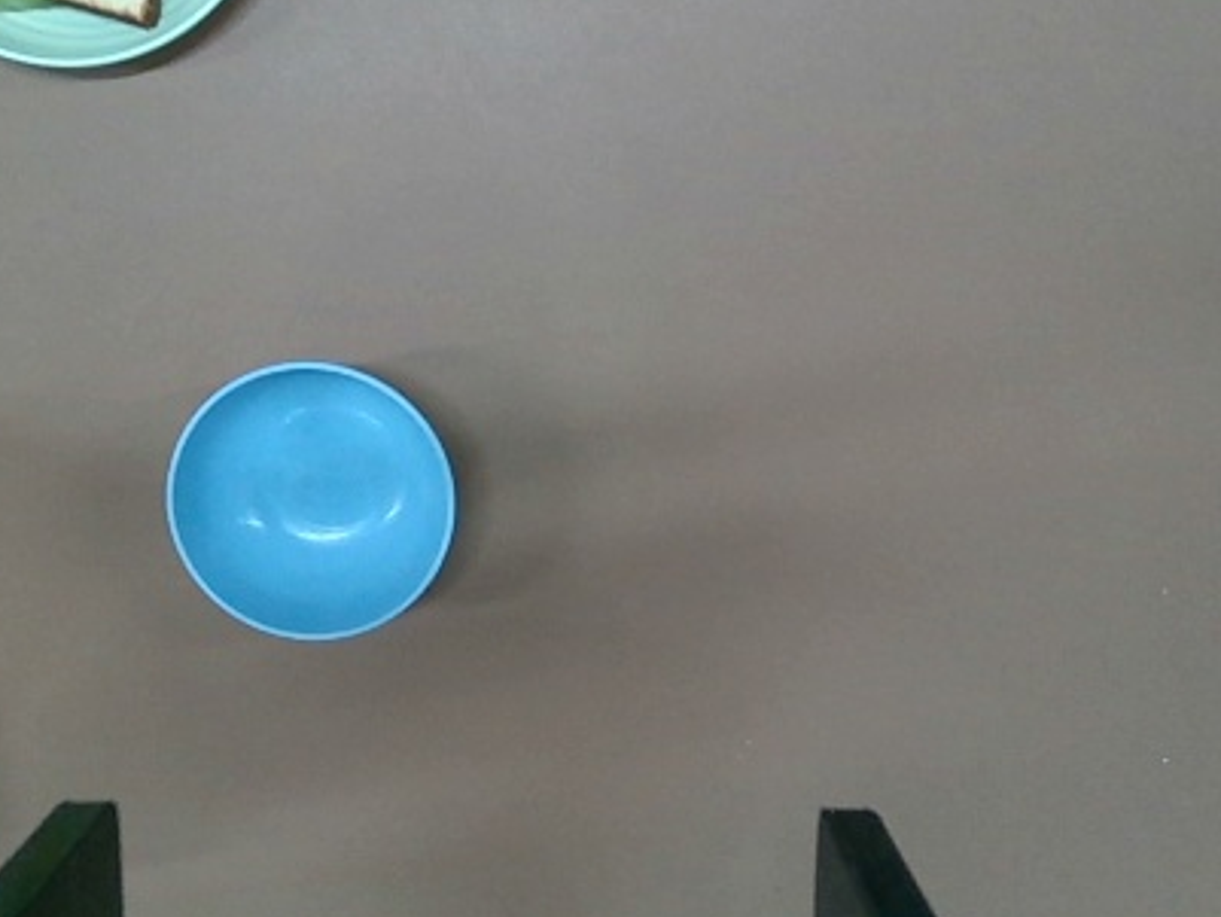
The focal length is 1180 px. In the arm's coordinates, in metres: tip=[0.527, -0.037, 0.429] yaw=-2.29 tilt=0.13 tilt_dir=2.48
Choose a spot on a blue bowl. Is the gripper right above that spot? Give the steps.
Blue bowl: pixel (312, 498)
Going straight down, the gripper lands at: (521, 321)
Gap right in the image ≈ -0.108 m
Gap up in the image ≈ -0.086 m
Image right, in the arm's axes = (cos(yaw), sin(yaw)) = (cos(-2.29), sin(-2.29)) = (-0.659, -0.752)
Image up, in the arm's axes = (-sin(yaw), cos(yaw)) = (0.752, -0.659)
Move = gap right × image right + gap up × image up = -0.108 × (-0.659, -0.752) + (-0.086) × (0.752, -0.659) = (0.007, 0.138) m
New position = tip + move = (0.527, -0.037) + (0.007, 0.138) = (0.534, 0.101) m
Distance to move = √(0.007² + 0.138²) = 0.138 m
Lined up (within 0.02 m)? 0.138 ≥ 0.02, so no
